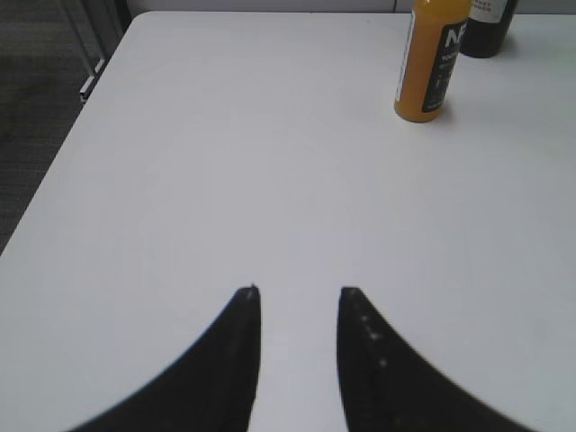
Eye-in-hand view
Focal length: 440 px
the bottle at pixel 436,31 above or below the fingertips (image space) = above
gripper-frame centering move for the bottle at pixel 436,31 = right 12.2 centimetres, up 7.7 centimetres
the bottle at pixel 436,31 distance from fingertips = 34.1 centimetres
